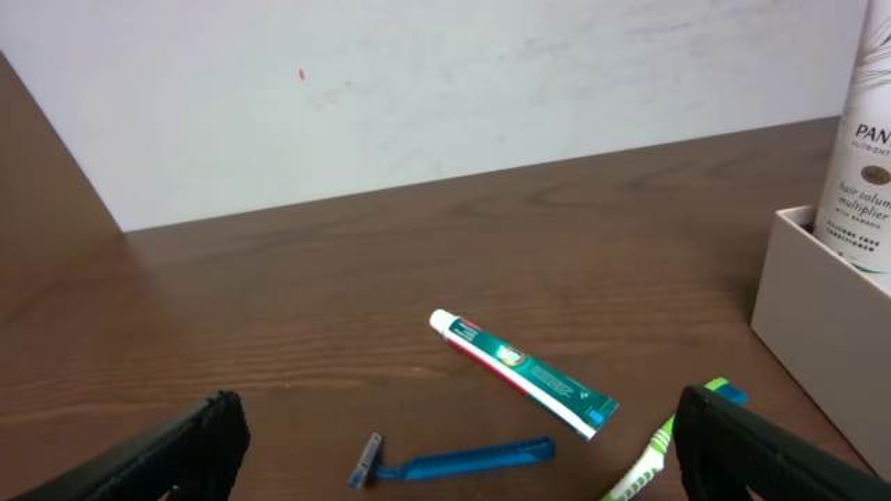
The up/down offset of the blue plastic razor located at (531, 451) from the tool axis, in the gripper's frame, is 14.2 centimetres down.
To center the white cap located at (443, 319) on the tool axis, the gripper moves 0.4 centimetres left and 12.8 centimetres down.
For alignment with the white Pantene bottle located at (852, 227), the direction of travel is right.
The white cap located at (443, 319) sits 25.4 centimetres from the gripper's fingertips.
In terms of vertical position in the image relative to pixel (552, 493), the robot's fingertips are further up.
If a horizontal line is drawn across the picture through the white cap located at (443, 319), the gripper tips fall below it.
